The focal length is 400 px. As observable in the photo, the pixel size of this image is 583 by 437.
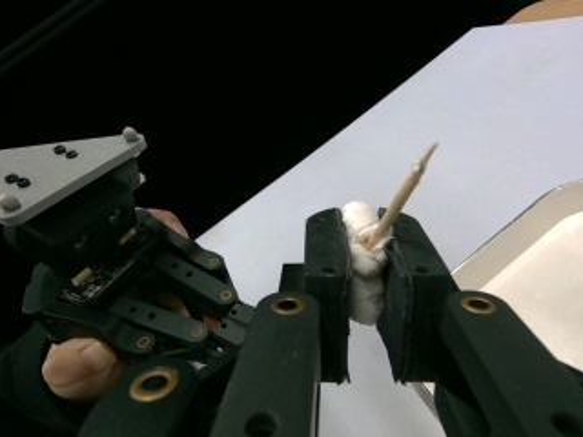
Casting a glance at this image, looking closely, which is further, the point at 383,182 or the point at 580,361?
the point at 383,182

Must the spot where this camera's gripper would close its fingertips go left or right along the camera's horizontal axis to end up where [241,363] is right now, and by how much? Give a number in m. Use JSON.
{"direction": "left", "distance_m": 0.025}

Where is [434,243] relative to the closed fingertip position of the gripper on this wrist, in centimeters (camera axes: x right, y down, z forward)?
(8.3, 0.9, 15.9)

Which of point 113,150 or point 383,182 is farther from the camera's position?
point 383,182

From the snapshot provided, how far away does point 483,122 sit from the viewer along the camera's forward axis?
13.53 inches

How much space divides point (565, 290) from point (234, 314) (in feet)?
0.54

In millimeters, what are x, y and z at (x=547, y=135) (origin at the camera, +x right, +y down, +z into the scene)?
(193, -62, 281)

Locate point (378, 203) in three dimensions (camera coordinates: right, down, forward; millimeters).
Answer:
(78, -14, 347)

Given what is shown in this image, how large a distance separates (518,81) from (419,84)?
5.80 inches

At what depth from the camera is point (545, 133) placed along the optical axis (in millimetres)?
285

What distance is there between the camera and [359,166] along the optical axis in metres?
0.42

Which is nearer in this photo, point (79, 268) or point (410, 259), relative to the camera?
point (410, 259)

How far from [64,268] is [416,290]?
0.14 metres

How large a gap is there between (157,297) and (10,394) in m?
0.13

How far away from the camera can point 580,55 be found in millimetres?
333

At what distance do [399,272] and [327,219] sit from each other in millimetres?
28

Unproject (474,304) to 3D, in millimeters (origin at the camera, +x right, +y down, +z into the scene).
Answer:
(33, 15, 68)

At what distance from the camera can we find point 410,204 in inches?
12.52

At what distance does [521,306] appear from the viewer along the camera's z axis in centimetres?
19.4

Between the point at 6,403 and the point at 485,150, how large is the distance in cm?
37.1

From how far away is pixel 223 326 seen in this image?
0.18m

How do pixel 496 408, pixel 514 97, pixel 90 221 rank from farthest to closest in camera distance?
pixel 514 97
pixel 90 221
pixel 496 408

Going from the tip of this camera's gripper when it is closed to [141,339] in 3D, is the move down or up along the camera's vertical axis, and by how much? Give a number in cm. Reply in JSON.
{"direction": "down", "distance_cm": 4.2}

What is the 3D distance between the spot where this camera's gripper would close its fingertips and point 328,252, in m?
0.03

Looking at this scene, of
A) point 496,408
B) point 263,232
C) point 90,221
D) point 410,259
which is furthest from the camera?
point 263,232

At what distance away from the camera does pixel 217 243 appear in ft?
1.58

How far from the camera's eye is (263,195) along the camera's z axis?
51.3cm
